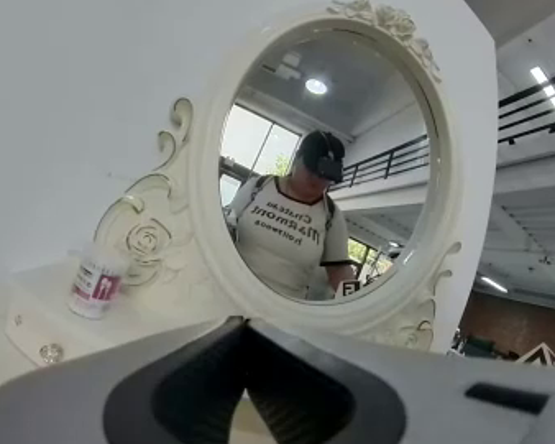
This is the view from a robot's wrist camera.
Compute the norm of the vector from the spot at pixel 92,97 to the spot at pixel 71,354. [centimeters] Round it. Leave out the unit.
36
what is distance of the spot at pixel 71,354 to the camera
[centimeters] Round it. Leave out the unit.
19
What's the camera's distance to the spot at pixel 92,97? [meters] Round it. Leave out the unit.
0.29
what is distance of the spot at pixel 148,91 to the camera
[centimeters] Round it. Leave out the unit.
32
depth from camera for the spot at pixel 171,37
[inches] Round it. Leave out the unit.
13
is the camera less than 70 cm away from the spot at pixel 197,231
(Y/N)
Y.
